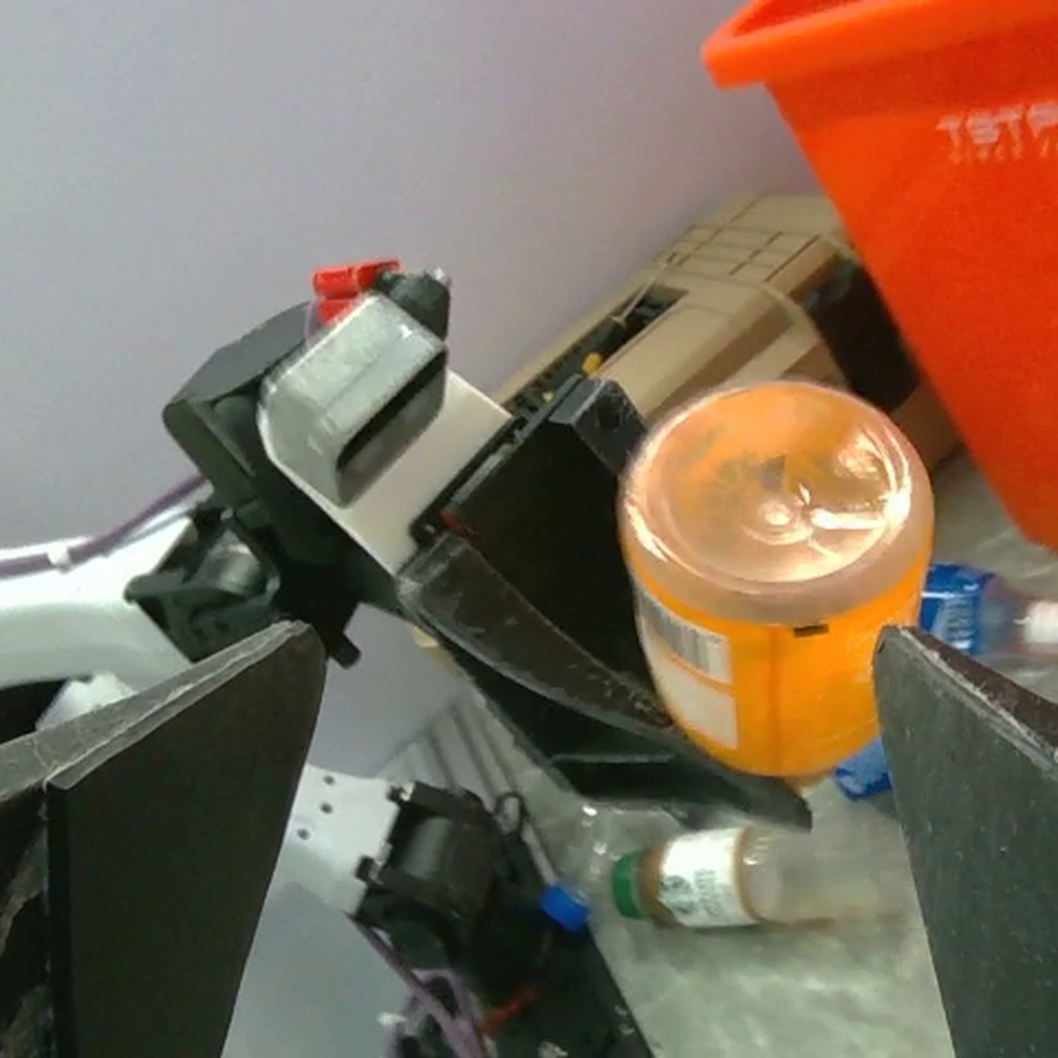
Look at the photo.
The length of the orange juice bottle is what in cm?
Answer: Roughly 8.9 centimeters at its longest.
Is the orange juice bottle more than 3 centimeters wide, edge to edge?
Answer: yes
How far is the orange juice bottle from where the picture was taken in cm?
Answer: Roughly 18.9 centimeters from the viewpoint.
